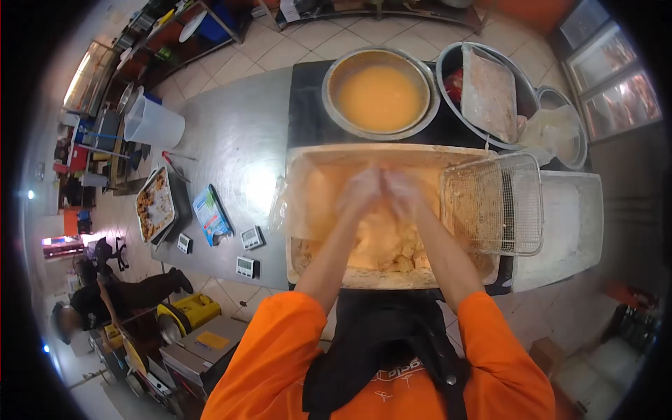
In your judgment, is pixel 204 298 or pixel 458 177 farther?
pixel 204 298

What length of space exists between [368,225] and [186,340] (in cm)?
137.8

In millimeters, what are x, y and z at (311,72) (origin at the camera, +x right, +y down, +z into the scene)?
(-122, -504, 614)

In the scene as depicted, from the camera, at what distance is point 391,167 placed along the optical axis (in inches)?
21.29

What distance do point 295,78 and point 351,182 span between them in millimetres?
474

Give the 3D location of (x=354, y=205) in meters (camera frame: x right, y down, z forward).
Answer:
(0.016, -0.028, 0.442)

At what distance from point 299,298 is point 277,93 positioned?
2.227 feet

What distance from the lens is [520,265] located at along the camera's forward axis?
528 millimetres

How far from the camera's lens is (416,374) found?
0.198 metres

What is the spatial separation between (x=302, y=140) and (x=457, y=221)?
1.750 ft

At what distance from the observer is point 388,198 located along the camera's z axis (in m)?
0.502

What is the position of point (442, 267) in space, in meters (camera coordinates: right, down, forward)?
(0.185, 0.094, 0.379)

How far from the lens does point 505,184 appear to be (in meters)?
0.419

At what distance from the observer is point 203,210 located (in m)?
0.661

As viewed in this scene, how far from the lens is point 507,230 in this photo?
0.419 meters

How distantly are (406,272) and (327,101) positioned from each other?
19.27 inches

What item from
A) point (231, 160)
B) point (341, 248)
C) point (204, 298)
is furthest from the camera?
point (204, 298)

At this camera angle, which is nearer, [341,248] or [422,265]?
[341,248]

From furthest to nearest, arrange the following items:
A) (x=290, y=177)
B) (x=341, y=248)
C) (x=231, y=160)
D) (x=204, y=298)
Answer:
(x=204, y=298) > (x=231, y=160) > (x=290, y=177) > (x=341, y=248)

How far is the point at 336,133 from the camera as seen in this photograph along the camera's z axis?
0.635 meters

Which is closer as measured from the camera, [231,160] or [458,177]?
[458,177]

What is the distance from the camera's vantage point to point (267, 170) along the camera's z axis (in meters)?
0.670

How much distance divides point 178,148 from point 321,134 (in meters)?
0.675
